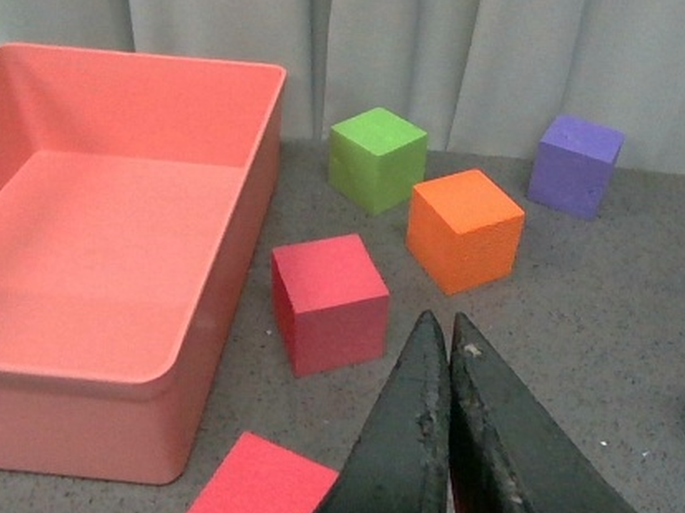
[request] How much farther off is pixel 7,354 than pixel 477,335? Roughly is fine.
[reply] 34 centimeters.
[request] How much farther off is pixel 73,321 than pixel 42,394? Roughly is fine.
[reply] 15 centimeters.
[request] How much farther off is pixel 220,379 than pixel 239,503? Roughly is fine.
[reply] 13 centimeters.
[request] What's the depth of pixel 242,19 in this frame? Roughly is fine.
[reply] 58 centimeters.
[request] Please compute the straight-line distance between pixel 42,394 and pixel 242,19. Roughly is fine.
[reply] 39 centimeters.
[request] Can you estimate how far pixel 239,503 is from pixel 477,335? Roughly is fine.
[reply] 23 centimeters.
